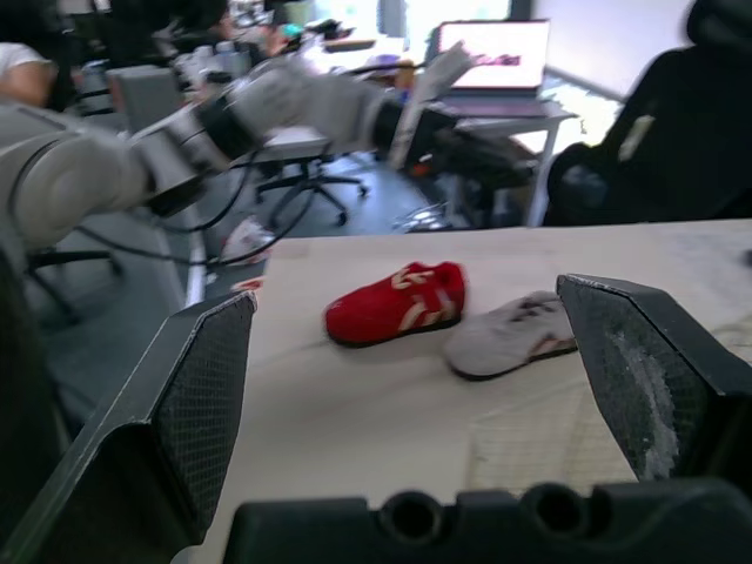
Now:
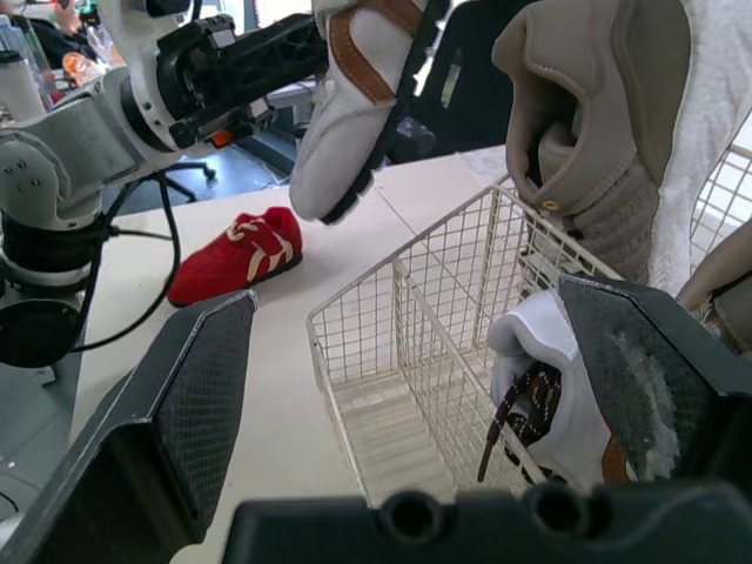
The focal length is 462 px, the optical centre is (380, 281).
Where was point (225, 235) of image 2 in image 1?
[389, 280]
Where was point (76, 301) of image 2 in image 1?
hidden
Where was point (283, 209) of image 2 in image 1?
[455, 266]
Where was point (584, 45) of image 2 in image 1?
out of view
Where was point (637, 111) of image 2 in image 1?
out of view
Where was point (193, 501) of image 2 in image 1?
on the gripper
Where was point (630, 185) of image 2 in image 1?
out of view
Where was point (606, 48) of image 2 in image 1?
out of view
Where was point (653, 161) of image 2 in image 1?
out of view
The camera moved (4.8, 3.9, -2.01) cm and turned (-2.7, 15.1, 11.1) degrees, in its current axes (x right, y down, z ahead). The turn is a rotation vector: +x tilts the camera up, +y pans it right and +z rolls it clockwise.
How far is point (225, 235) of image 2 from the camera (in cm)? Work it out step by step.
Same point in image 1: (389, 280)
Lens distortion: small
With the camera's turn undone = (389, 280) rotated by (2.7, -15.1, -11.1) degrees = (263, 268)
Disparity in x = 263 - 225 = 38 px
Pixels from centre = 263 - 380 = -117 px
Depth = (focal length * move right - pixels from centre * move ahead) / disparity = (462 * 4.8 - (-117) * (-2.01)) / 38 = (2217.6 - 235.17) / 38 = 1982.43 / 38 = 52.2 cm
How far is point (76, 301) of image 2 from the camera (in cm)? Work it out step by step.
Same point in image 1: hidden, so can't triangulate
Depth ≈ 35.3 cm
